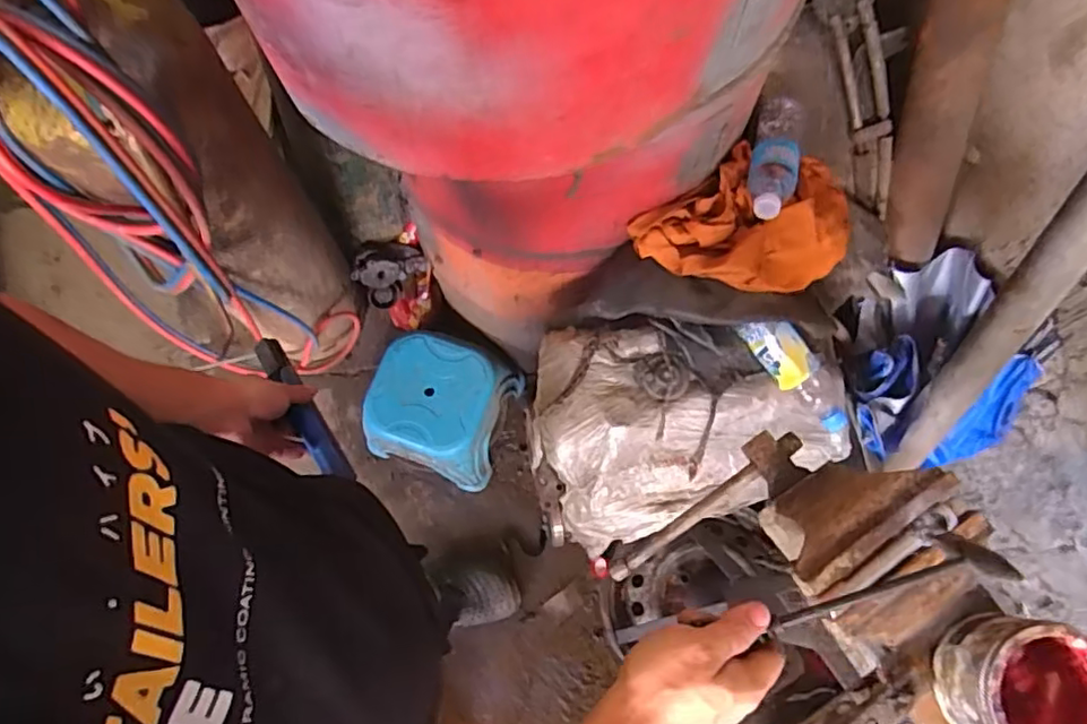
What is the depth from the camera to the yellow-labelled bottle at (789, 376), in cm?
96.6
